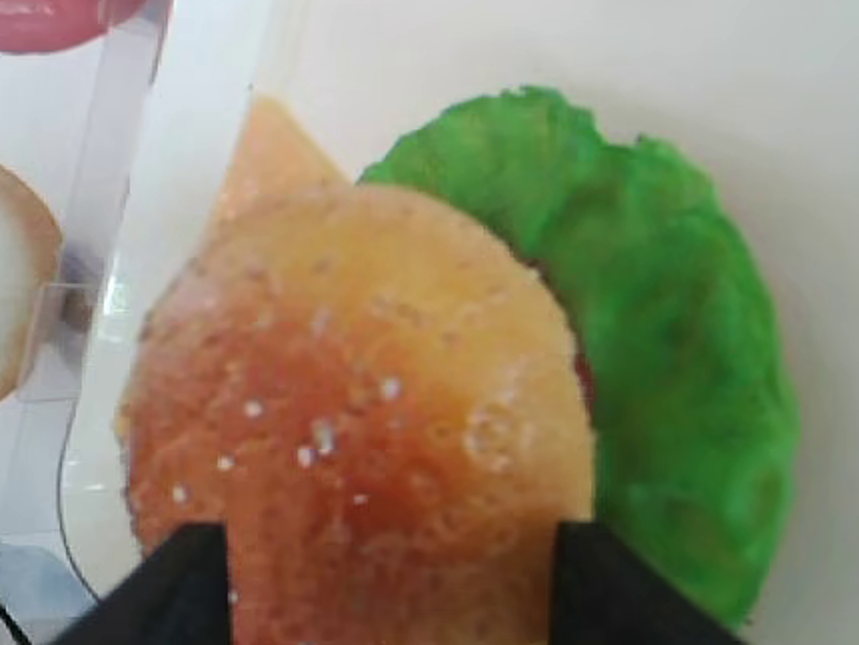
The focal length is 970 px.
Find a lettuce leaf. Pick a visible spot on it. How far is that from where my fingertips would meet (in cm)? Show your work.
Where the fingertips would meet: pixel (388, 586), depth: about 12.2 cm
Lettuce leaf: pixel (622, 226), depth: about 16.2 cm
Forward = object depth - fingertip depth = 16.2 - 12.2 = 4.0 cm
Right of the fingertips: about 3.9 cm
Down from the fingertips: about -5.2 cm
Straight-line distance = sqrt(forward^2 + right^2 + down^2) = sqrt(4.0^2 + 3.9^2 + (-5.2)^2) = 7.6 cm
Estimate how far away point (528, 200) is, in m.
0.18
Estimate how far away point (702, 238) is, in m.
0.15
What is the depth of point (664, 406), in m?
0.16
